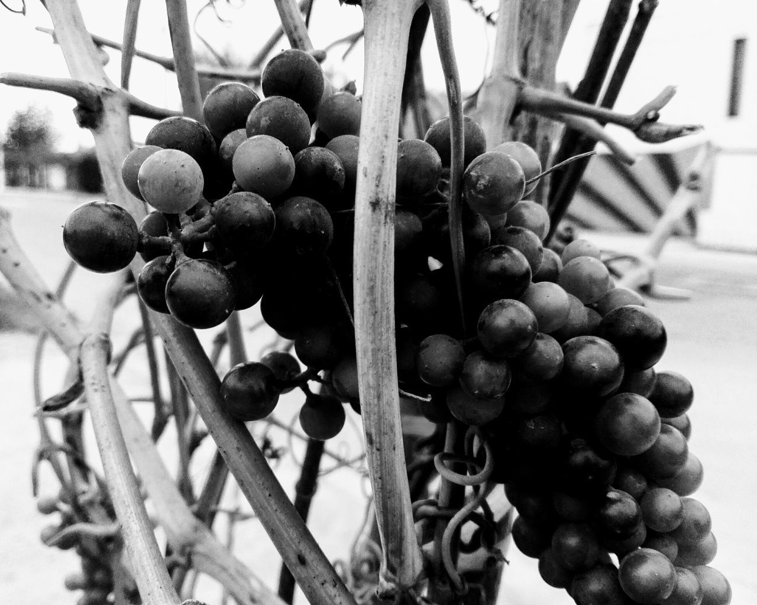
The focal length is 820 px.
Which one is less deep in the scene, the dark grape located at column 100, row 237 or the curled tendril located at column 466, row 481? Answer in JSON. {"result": "dark grape"}
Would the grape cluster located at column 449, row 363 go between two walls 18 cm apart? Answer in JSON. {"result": true}
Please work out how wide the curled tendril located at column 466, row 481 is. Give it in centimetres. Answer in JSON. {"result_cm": 1.6}
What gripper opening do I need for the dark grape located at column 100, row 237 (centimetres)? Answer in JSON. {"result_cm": 1.5}
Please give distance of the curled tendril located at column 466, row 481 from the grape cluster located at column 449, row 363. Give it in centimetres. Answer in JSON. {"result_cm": 3.2}
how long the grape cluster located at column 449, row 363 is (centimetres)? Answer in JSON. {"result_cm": 16.7}
